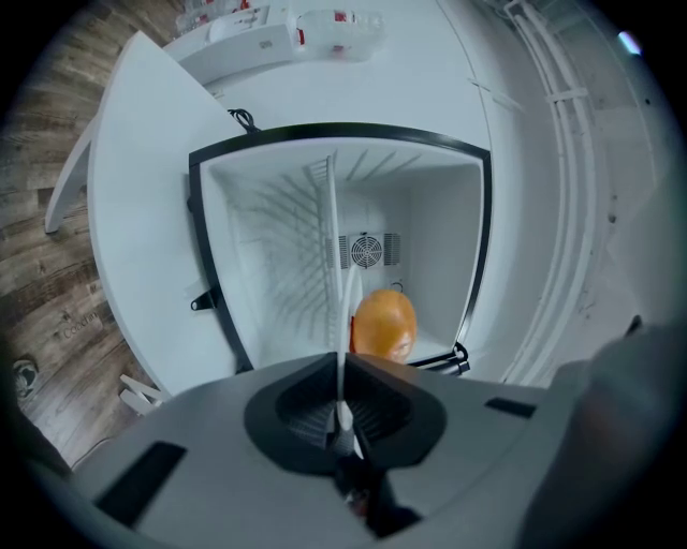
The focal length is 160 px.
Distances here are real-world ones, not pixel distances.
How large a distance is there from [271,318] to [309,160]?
34.7 cm

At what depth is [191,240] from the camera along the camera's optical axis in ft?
0.628

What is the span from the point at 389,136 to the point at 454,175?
0.515ft

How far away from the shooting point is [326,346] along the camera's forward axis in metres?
0.336

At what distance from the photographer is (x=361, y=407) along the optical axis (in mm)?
85

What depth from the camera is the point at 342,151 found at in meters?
0.184

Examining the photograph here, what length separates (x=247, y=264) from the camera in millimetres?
278

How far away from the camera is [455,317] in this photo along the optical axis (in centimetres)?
28.4

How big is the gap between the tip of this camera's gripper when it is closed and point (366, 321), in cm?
3.7

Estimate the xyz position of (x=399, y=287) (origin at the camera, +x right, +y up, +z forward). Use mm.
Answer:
(172, -39, 467)

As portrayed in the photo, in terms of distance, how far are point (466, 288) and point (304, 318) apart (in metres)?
0.393

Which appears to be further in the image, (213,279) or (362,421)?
(213,279)

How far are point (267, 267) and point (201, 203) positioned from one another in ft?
0.745

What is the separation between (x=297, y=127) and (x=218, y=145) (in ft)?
0.349

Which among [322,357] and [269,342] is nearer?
[322,357]

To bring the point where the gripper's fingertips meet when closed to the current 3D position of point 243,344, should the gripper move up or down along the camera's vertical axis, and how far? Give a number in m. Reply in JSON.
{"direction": "down", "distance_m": 0.068}

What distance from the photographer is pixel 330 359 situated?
0.096 m

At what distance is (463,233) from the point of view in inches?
9.77

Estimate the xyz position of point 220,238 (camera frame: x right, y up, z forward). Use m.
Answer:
(-0.175, 0.053, 0.200)

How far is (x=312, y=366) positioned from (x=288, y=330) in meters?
0.342

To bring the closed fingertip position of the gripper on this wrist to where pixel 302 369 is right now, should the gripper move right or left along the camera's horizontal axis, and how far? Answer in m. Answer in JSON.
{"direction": "left", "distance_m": 0.030}

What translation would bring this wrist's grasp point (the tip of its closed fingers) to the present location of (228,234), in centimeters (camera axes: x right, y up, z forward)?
(-18.5, 11.7, 10.8)

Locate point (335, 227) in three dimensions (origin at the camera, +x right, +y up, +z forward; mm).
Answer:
(-10, 69, 232)

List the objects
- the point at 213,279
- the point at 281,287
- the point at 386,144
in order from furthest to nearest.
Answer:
the point at 281,287 > the point at 213,279 > the point at 386,144

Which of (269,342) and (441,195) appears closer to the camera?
(441,195)

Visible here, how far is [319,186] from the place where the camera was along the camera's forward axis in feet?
1.150

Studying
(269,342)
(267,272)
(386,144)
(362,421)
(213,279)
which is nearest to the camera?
(362,421)
